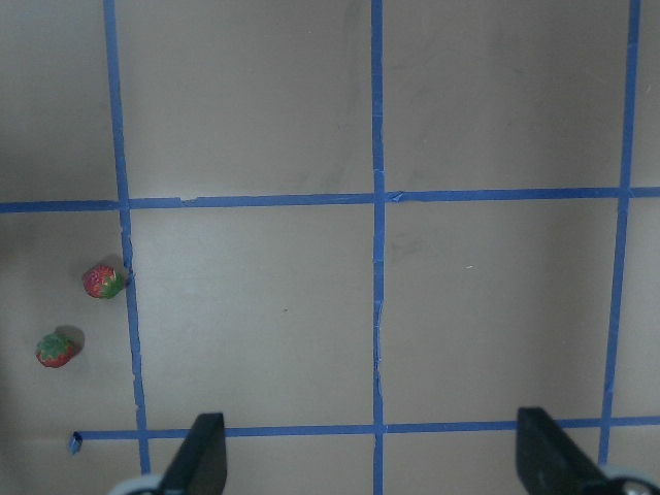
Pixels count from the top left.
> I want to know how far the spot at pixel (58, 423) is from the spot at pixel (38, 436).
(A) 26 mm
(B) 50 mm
A
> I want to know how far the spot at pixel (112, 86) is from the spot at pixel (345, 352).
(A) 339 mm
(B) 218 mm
A
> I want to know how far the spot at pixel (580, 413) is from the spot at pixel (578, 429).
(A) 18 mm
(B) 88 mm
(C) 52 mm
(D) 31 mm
A
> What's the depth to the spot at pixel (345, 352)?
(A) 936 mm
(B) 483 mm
B
